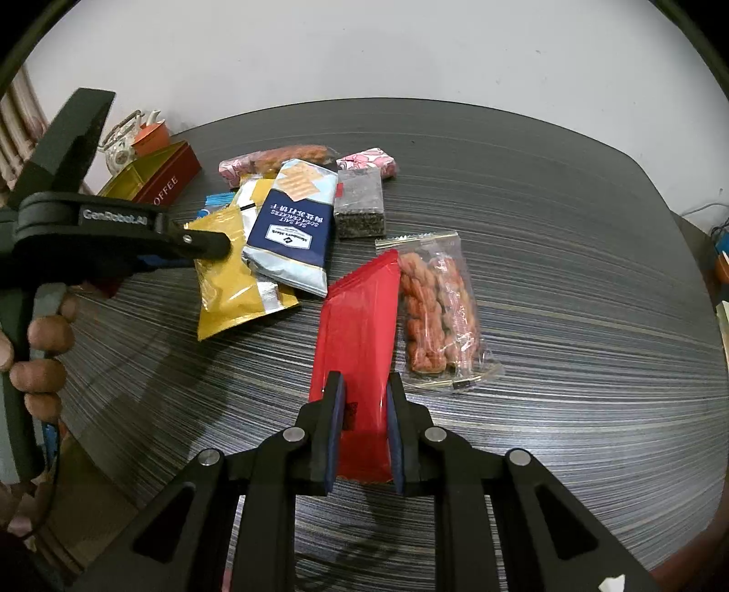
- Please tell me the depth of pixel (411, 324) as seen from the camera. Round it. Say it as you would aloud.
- six inches
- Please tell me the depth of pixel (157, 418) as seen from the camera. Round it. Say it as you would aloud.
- six inches
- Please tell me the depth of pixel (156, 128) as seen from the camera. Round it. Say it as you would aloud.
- fourteen inches
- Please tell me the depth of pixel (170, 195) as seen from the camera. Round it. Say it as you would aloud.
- eleven inches
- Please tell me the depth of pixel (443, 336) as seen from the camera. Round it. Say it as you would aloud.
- six inches
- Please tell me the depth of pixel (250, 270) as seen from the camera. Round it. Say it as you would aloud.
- seven inches
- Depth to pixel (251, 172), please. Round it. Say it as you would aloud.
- ten inches
